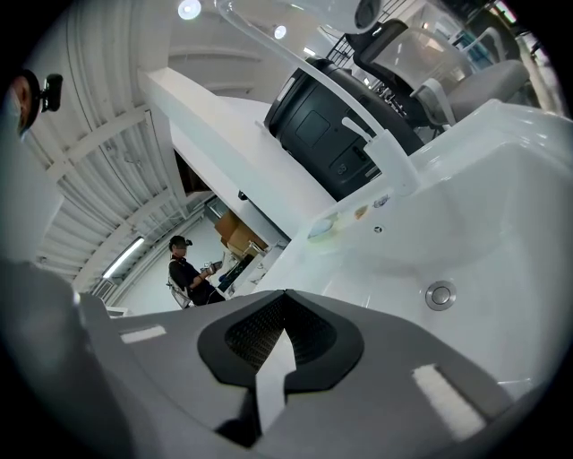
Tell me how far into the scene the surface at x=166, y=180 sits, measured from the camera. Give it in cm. About 170.4 cm
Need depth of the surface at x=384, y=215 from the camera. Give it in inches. About 9.1 in
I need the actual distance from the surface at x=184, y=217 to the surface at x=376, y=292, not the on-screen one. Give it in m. About 3.736 m
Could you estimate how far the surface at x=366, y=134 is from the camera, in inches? About 7.2 in
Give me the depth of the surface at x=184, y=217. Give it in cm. About 283.2 cm
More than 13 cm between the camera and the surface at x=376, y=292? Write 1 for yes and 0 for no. 1
